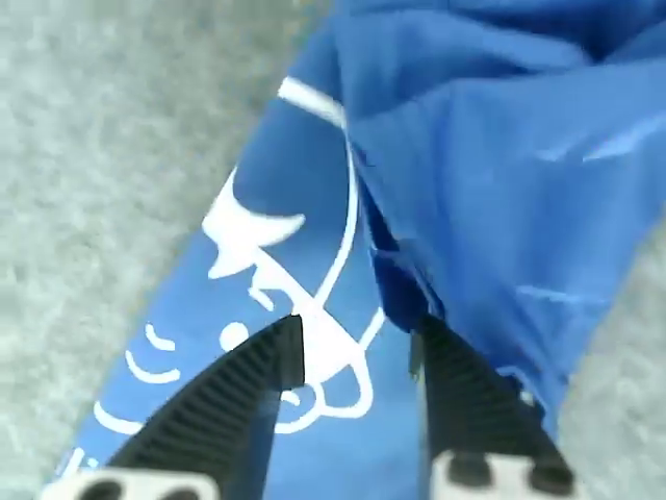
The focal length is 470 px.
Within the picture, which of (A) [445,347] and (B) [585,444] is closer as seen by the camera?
(A) [445,347]

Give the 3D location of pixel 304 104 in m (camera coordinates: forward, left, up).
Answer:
(0.147, 0.008, 0.046)

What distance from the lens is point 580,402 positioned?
168 mm

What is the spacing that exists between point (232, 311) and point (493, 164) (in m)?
0.10

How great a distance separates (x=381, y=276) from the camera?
5.60 inches

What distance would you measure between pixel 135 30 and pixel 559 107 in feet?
0.42

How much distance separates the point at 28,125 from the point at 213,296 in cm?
8.4

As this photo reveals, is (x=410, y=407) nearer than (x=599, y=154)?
No

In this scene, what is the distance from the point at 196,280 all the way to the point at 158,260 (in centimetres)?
1.6

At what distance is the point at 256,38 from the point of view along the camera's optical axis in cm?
14.8

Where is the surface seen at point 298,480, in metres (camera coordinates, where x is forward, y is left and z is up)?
(0.182, 0.013, -0.088)

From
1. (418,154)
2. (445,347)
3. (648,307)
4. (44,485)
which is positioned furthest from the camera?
(44,485)

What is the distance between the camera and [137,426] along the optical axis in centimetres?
18.2

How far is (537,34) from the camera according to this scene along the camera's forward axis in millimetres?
124

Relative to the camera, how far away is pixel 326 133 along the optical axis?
0.485ft

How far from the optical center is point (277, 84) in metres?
0.15

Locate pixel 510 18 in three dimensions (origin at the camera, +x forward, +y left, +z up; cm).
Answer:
(12.5, -4.7, 6.2)

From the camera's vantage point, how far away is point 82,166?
0.527 feet

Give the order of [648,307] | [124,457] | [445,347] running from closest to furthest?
[124,457] < [445,347] < [648,307]

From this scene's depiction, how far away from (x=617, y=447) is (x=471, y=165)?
0.398ft

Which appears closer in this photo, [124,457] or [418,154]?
[124,457]

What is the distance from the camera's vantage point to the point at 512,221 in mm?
138

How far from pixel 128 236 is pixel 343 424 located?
0.337 feet
